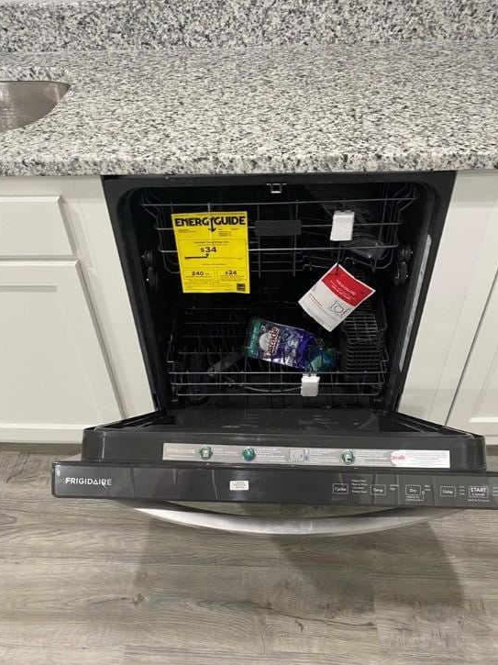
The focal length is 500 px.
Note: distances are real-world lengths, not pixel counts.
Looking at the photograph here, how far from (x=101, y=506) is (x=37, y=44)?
1.19 m

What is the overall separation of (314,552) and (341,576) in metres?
0.08

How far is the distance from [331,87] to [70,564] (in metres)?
1.24

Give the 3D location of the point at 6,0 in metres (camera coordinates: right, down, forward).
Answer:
(-0.59, -0.81, 1.23)

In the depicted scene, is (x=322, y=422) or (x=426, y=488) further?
(x=322, y=422)

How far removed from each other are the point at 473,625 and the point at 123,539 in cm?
84

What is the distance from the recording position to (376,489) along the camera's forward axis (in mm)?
729

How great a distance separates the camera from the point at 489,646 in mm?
1077

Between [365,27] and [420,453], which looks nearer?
[420,453]

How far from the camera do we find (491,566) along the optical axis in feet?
3.92

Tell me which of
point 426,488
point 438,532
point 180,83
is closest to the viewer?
point 426,488

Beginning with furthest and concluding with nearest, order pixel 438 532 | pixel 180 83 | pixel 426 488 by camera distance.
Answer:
pixel 438 532, pixel 180 83, pixel 426 488

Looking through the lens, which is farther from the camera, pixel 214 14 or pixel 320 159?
pixel 214 14

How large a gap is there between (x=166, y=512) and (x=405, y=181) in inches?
25.6

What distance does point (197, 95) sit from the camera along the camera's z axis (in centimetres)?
97

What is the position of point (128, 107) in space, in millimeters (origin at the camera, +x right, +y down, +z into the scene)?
(-222, -415, 932)

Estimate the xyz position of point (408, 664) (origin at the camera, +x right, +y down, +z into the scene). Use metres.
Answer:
(0.34, 0.70, 1.05)

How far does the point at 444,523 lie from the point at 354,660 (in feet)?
1.33

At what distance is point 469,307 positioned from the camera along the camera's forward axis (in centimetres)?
96

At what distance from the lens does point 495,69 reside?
1.04 m

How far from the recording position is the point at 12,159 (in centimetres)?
79

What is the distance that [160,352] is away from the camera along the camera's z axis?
1.11m

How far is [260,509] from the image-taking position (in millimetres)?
1316
